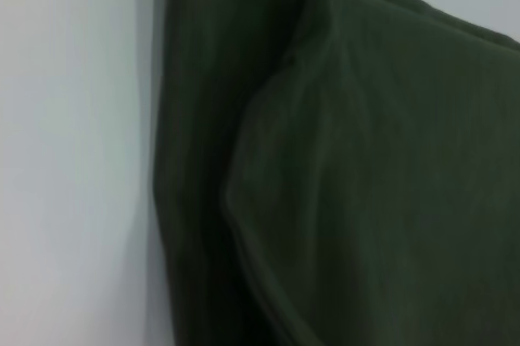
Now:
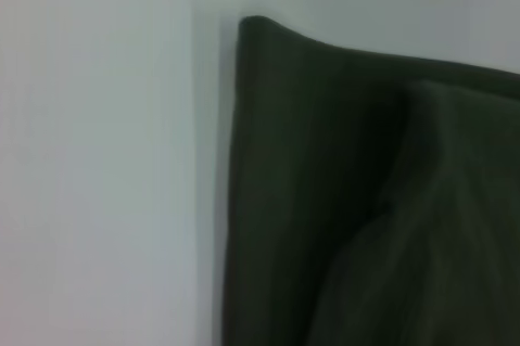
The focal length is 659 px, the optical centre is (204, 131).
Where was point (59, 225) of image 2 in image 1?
[25, 52]
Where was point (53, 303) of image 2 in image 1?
[21, 113]
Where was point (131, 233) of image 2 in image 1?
[85, 68]
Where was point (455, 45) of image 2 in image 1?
out of view
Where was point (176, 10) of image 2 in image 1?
out of view
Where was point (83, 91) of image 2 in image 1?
out of view
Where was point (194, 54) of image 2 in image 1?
out of view
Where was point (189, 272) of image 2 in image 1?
[132, 106]
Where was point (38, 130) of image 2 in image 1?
out of view
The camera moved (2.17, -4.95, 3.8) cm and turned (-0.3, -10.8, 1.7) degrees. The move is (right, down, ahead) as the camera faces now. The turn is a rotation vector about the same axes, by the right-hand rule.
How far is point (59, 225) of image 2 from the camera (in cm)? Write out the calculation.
Same point in image 1: (25, 52)
Lens distortion: small
With the camera's turn undone = (25, 52) rotated by (0.3, 10.8, -1.7) degrees = (151, 54)
Shift in y = 54 - 225 = -171 px
Pixels from centre = 54 - 131 = -77 px
Depth = (focal length * move down - pixels from centre * move ahead) / shift = (659 * (-4.95) - (-77) * 3.8) / (-171) = (-3262.05 - (-292.6)) / (-171) = -2969.45 / (-171) = 17.4 cm
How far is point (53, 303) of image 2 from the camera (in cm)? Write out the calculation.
Same point in image 1: (21, 113)
Lens distortion: small
With the camera's turn undone = (21, 113) rotated by (0.3, 10.8, -1.7) degrees = (149, 114)
Shift in y = 114 - 303 = -189 px
Pixels from centre = 114 - 131 = -17 px
Depth = (focal length * move down - pixels from centre * move ahead) / shift = (659 * (-4.95) - (-17) * 3.8) / (-189) = (-3262.05 - (-64.6)) / (-189) = -3197.45 / (-189) = 16.9 cm
